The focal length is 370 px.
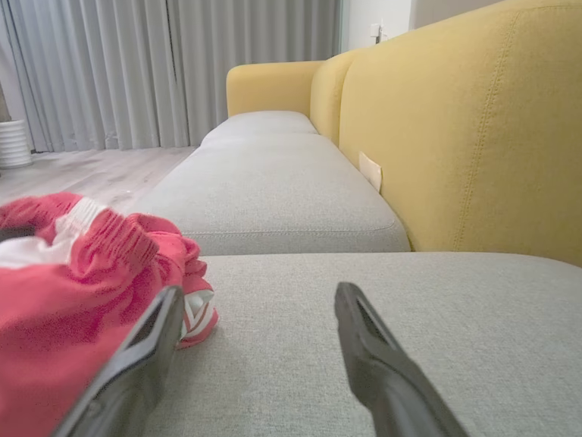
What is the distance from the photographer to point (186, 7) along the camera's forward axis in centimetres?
346.9

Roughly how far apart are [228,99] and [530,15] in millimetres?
2555

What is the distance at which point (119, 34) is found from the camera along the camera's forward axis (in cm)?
347.4

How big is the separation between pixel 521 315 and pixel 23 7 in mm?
4473

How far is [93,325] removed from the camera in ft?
0.553

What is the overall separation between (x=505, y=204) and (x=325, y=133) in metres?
1.316

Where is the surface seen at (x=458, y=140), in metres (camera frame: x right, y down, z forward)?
(0.246, -0.113, 0.597)

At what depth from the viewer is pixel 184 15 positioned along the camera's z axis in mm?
3487

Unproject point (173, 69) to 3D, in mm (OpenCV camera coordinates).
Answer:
(-1117, -1400, 3610)

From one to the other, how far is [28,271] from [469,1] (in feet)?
4.690

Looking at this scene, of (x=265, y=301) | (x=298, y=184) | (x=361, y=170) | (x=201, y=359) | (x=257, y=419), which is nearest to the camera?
(x=257, y=419)

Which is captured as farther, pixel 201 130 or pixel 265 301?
pixel 201 130

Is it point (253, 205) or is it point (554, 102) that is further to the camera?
point (253, 205)

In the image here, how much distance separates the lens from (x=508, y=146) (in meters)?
0.553

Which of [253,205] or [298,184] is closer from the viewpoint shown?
[253,205]

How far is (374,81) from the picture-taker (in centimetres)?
109.4

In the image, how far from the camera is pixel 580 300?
0.375m

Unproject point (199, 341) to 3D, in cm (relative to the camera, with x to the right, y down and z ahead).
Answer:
(-7.1, 9.6, 27.7)

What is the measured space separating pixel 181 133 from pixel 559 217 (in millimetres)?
3666

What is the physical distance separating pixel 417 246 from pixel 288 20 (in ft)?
11.175

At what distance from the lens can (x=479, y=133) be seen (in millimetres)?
566

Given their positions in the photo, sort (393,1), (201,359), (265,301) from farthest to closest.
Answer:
(393,1)
(265,301)
(201,359)

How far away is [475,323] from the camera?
32.2 centimetres
